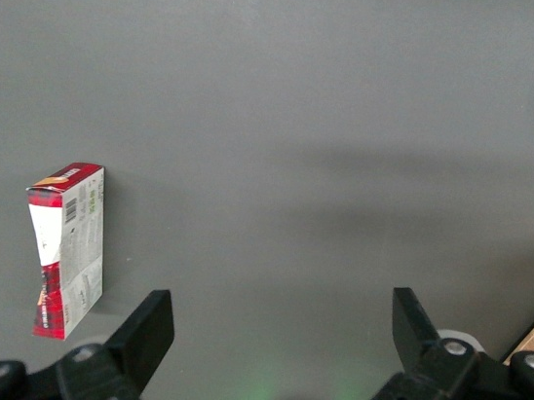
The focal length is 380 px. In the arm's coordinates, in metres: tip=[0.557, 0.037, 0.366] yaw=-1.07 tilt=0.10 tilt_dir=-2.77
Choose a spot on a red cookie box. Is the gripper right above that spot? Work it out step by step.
Red cookie box: pixel (68, 249)
Going straight down, the gripper lands at: (300, 140)
Error right in the picture ≈ -0.290 m
Error up in the picture ≈ -0.122 m
Picture right, in the arm's axes = (cos(yaw), sin(yaw)) = (cos(-1.07), sin(-1.07)) = (0.480, -0.877)
Picture up, in the arm's axes = (-sin(yaw), cos(yaw)) = (0.877, 0.480)
Move = error right × picture right + error up × picture up = -0.290 × (0.480, -0.877) + (-0.122) × (0.877, 0.480) = (-0.246, 0.196) m
New position = tip + move = (0.557, 0.037) + (-0.246, 0.196) = (0.311, 0.233) m
Distance to move = √((-0.246)² + 0.196²) = 0.315 m
Lined up (within 0.02 m)? 0.315 ≥ 0.02, so no
